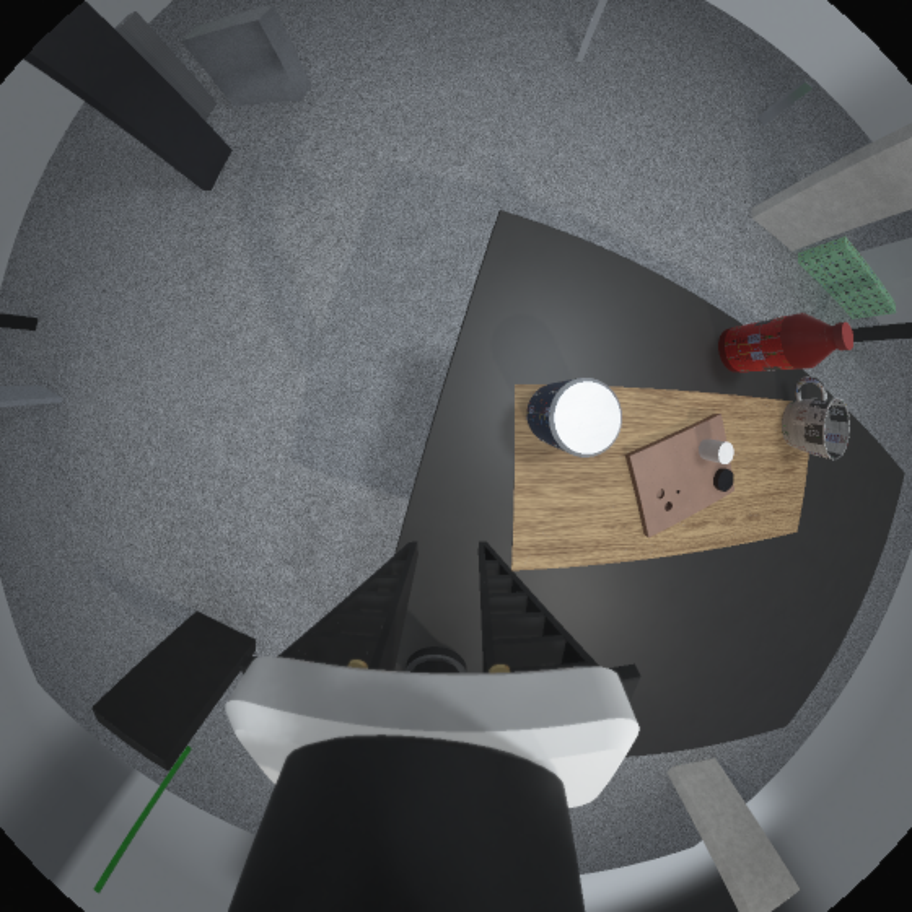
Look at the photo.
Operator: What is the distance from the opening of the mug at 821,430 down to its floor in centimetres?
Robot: Approximately 10 centimeters.
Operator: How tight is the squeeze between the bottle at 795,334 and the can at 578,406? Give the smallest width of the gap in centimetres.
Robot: Approximately 24 centimeters.
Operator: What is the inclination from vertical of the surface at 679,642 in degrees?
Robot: Approximately 90°.
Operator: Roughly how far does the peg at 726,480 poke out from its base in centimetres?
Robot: Approximately 1 centimeter.
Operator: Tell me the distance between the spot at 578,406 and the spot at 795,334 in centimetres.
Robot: Approximately 29 centimeters.
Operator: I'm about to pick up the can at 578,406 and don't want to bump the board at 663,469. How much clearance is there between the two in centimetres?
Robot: Approximately 7 centimeters.
